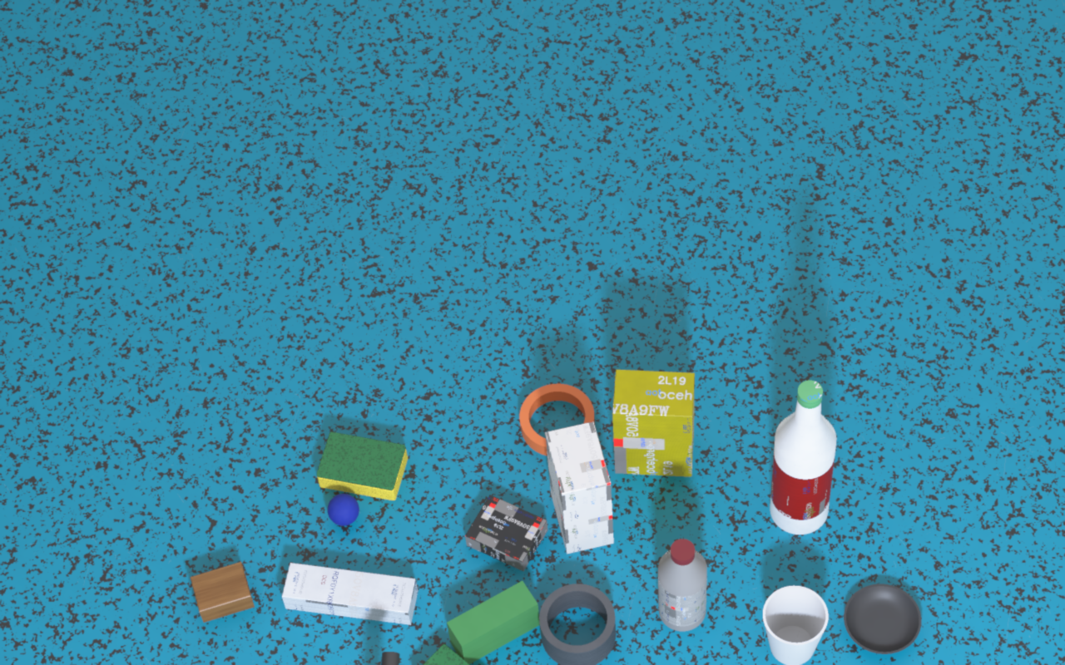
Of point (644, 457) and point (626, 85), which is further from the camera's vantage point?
point (626, 85)

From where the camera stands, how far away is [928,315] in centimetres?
321.3

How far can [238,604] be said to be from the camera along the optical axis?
3008 millimetres

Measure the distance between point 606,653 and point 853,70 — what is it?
3.302 ft

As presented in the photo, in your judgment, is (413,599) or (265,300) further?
(265,300)

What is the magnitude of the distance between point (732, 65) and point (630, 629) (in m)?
0.929

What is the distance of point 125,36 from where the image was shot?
3.555 meters

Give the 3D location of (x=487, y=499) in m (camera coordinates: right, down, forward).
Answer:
(-0.058, 0.219, 3.061)

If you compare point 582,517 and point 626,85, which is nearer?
point 582,517

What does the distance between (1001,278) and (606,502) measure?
27.12 inches

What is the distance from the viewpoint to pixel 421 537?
3070 millimetres

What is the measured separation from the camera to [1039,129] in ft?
11.066

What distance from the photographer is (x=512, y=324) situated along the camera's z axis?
3.240m

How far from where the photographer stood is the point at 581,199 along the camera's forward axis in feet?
10.986

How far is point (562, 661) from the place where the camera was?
294.9 centimetres

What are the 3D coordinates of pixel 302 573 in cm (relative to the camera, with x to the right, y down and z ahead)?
(-29.6, 31.0, 300.9)

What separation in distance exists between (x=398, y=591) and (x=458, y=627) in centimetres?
10.5
